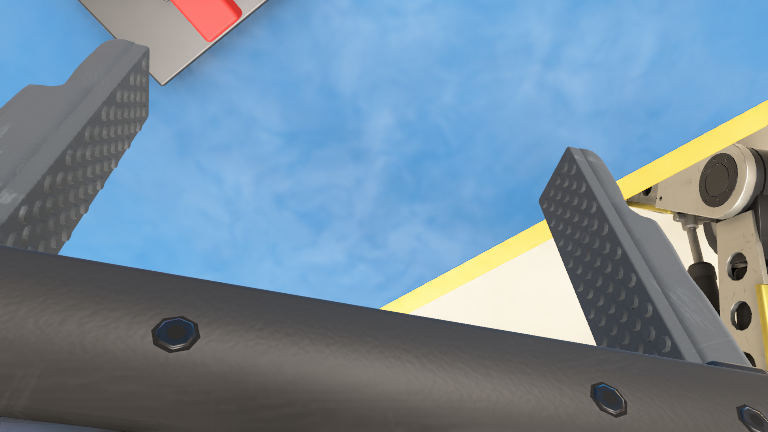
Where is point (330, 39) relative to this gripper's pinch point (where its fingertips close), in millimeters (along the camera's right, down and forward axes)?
(-25, -77, 166)

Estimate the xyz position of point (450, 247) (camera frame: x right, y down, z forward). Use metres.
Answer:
(0.047, 0.022, 0.397)

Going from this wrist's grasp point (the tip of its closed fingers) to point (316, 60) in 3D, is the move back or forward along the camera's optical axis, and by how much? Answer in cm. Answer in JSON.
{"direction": "forward", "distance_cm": 17.3}

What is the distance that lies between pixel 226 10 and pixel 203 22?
0.011 meters

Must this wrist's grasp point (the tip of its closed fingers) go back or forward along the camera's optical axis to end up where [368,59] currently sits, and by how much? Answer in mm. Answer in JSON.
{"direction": "forward", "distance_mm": 172}

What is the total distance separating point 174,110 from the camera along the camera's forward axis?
34.0cm

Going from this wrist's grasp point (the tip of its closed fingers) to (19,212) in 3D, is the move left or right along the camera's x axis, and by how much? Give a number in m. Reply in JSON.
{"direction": "left", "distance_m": 0.050}

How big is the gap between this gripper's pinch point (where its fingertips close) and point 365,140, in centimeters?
20.2

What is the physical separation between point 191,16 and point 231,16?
0.016 meters

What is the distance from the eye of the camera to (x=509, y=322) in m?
1.448

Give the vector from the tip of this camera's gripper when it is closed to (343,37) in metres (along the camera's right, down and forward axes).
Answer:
(-0.017, -0.078, 0.165)

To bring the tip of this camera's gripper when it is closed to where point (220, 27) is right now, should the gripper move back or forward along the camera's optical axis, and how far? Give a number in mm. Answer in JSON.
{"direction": "forward", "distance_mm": 76}

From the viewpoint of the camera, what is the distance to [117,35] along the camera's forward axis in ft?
0.987

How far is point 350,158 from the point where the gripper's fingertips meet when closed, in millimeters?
209

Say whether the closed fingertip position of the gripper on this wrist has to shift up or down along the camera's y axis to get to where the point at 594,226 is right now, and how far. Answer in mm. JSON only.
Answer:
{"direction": "down", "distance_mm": 25}

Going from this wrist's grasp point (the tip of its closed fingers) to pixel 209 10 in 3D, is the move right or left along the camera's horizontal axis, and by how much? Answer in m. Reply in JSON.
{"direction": "left", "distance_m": 0.064}

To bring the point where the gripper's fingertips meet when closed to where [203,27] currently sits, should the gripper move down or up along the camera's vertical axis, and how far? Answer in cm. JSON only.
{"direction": "up", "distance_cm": 5.4}

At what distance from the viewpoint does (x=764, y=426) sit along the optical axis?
0.070 m

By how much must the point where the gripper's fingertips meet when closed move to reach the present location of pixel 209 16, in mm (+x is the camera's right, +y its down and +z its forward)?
(-65, -57, 74)
